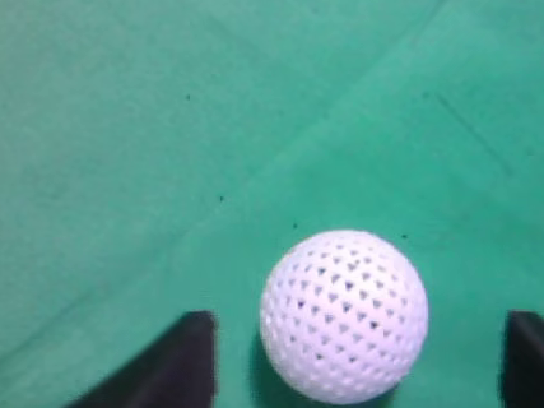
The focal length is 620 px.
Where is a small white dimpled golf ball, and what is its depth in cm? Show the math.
Location: (345, 311)
Endpoints: (344, 230), (344, 403)
Span in the image = 403 - 230 = 173 px
Real span ≈ 3.9 cm
Distance from the camera = focal length · real span / span in the image = 620 · 3.9 / 173 = 14.0 cm
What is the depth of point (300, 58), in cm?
17.1
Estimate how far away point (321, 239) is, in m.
0.14
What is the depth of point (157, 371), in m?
0.09
